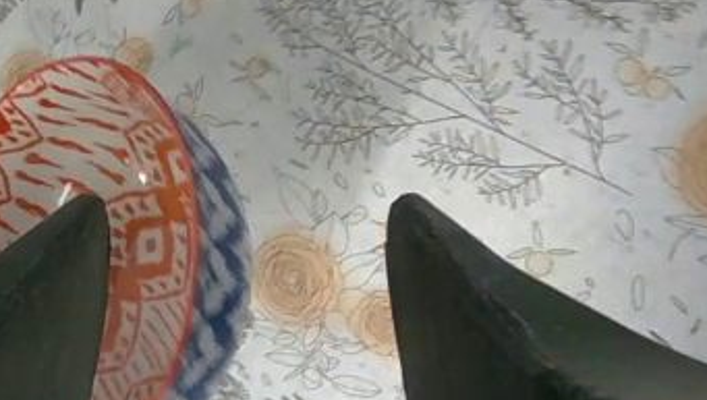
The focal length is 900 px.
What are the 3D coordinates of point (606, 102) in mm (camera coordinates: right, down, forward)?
(88, -35, 325)

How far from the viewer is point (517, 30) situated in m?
0.328

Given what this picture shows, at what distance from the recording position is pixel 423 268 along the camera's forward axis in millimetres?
112

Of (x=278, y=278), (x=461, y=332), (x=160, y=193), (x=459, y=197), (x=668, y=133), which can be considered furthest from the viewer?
(x=278, y=278)

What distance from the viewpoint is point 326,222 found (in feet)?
1.203

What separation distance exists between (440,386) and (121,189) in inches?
5.19

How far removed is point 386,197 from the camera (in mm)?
357

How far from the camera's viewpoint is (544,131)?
33.4cm

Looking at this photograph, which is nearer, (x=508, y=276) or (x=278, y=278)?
(x=508, y=276)

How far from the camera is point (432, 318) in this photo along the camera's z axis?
0.109m

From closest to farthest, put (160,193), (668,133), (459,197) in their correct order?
(160,193)
(668,133)
(459,197)

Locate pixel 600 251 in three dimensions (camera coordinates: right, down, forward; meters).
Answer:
(0.087, 0.017, 0.337)

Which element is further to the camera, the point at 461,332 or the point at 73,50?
the point at 73,50

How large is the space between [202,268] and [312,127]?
0.164 meters

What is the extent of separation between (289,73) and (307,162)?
0.037 meters

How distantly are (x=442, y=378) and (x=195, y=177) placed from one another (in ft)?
0.375

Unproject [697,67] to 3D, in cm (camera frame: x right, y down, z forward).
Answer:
(11.5, -4.6, 31.4)

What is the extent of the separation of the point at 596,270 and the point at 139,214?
0.620 feet

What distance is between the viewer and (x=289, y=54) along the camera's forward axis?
1.168 feet

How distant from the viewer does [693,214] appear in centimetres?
32.6

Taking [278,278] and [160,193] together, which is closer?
[160,193]

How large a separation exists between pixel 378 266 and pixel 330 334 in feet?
0.121

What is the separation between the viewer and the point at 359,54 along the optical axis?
348mm
